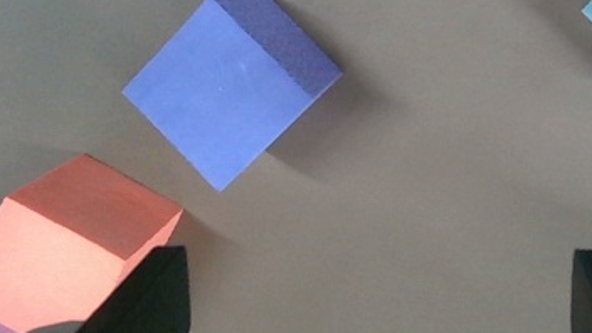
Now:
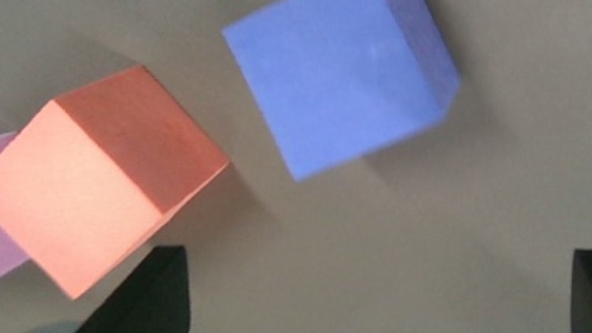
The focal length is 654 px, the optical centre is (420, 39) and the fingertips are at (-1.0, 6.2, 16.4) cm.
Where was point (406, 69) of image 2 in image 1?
[270, 71]
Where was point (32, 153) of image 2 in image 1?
[4, 249]
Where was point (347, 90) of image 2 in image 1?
[234, 104]
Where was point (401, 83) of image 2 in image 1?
[270, 83]
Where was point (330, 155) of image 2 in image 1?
[240, 161]
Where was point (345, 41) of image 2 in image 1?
[218, 65]
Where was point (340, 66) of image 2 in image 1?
[223, 87]
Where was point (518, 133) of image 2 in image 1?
[404, 100]
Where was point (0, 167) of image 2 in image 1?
out of view
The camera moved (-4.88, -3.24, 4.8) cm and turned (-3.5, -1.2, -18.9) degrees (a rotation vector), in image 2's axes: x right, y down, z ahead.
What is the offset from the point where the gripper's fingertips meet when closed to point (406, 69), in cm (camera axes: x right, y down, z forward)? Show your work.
In image 1: (270, 71)
Lens distortion: small
With the camera's turn undone = (270, 71) rotated by (3.5, 1.2, 18.9) degrees = (288, -16)
Disparity in x = 288 - 406 = -118 px
Pixels from centre = 288 - 420 = -132 px
Depth = (focal length · move right - pixels from centre · move ahead) / disparity = (654 · (-4.88) - (-132) · 4.8) / (-118) = (-3191.52 - (-633.6)) / (-118) = -2557.92 / (-118) = 21.7 cm
Right of the camera = (x - centre x) · depth / focal length = (406 - 420) · 21.7 / 654 = -0.5 cm
Down from the camera = (y - centre y) · depth / focal length = (69 - 39) · 21.7 / 654 = 1.0 cm
Offset = (right, down, depth) - fingertips = (-0.5, 1.0, 21.7) - (-1.0, 6.2, 16.4) = (0.5, -5.2, 5.3) cm
Between the fingers? no
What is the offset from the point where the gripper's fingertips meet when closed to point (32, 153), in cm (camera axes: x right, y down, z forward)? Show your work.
In image 1: (4, 249)
Lens distortion: small
With the camera's turn undone = (4, 249) rotated by (3.5, 1.2, 18.9) degrees = (-11, 65)
Disparity in y = 65 - 153 = -88 px
Pixels from centre = 65 - 39 = 26 px
Depth = (focal length · move down - pixels from centre · move ahead) / disparity = (654 · (-3.24) - 26 · 4.8) / (-88) = (-2118.96 - 124.8) / (-88) = -2243.76 / (-88) = 25.5 cm
Right of the camera ≈ -15.3 cm
Down from the camera ≈ 4.5 cm
Offset = (right, down, depth) - fingertips = (-15.3, 4.5, 25.5) - (-1.0, 6.2, 16.4) = (-14.3, -1.7, 9.1) cm
Between the fingers? no
